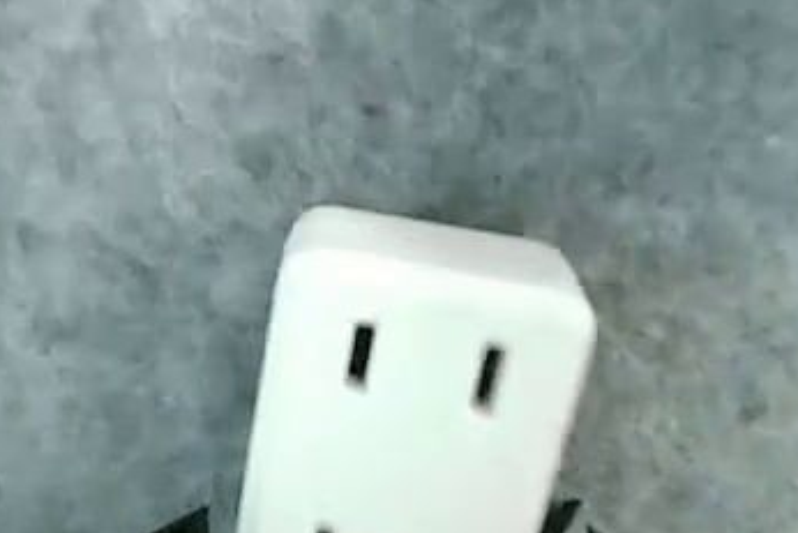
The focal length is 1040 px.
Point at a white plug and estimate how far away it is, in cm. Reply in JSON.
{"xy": [427, 344], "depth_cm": 10.2}
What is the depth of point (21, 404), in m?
0.13
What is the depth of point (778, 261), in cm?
11.2
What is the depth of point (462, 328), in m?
0.10
